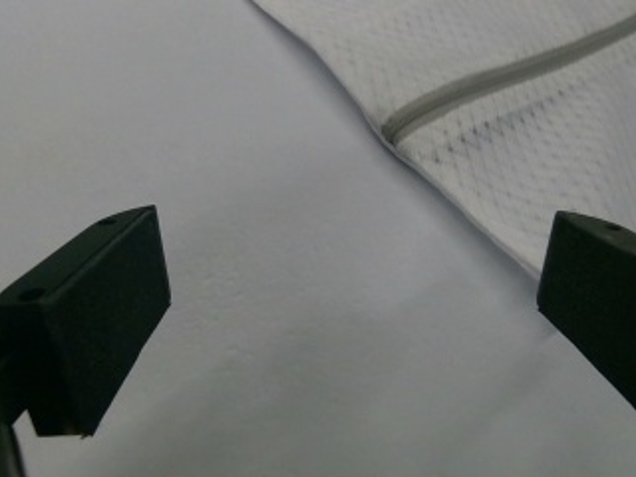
Q: At what distance from the camera does the surface at x=521, y=406 appear?
A: approximately 0.123 metres
Q: At what distance from the camera does the surface at x=424, y=432 appear?
A: approximately 0.120 metres
Q: At what distance from the camera does the surface at x=507, y=271 appear?
A: approximately 0.145 metres
Q: At what distance from the camera does the surface at x=295, y=187 appear?
A: approximately 0.165 metres
Q: At what distance from the camera does the surface at x=515, y=386 appear?
A: approximately 0.125 metres
Q: At what distance from the camera does the surface at x=58, y=136 appear?
A: approximately 0.179 metres
Q: Quick one: depth of the surface at x=56, y=193?
A: approximately 0.163 metres
